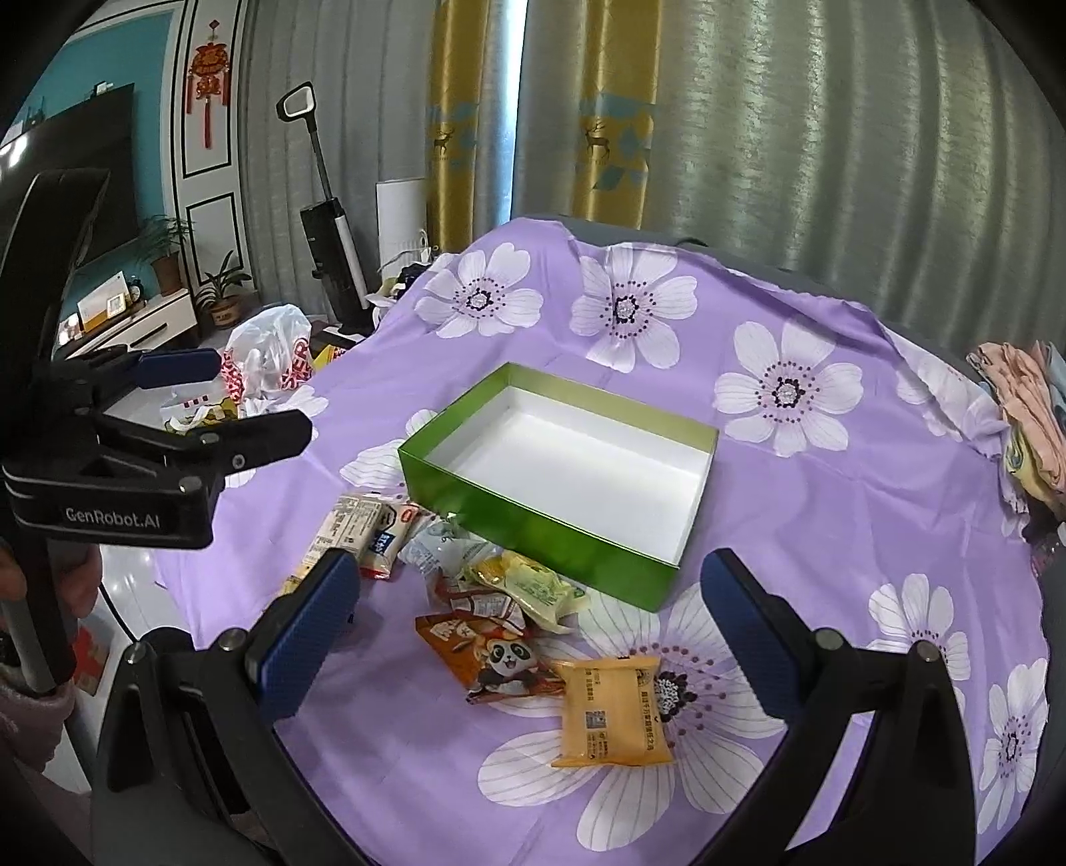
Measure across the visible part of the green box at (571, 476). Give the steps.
Real size ≈ 29.2 cm
Opposite edges: (430, 421), (692, 523)
Size in the image = √((692 − 430)² + (523 − 421)²) = 281 px
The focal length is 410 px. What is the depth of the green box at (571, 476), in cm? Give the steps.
Distance from the camera = focal length × real size ÷ size in the image = 410 × 29.2 ÷ 281 = 42.6 cm
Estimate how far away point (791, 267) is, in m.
0.793
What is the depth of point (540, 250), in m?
0.700
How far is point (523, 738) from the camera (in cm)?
22.7
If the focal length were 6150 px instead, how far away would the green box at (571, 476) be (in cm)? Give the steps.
Distance from the camera = focal length × real size ÷ size in the image = 6150 × 29.2 ÷ 281 = 639.1 cm
